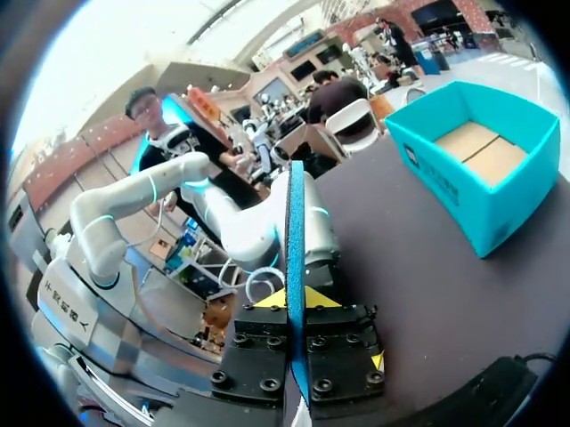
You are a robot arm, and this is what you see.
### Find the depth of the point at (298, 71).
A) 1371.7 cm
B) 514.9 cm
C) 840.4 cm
B

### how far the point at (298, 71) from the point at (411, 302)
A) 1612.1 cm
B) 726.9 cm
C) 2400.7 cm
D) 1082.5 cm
B

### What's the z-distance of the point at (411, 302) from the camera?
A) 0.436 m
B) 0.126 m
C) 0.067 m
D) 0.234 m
D

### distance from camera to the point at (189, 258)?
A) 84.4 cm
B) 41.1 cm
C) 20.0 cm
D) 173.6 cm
D

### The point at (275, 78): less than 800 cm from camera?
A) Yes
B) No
A

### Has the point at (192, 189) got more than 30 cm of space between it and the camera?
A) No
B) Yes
B

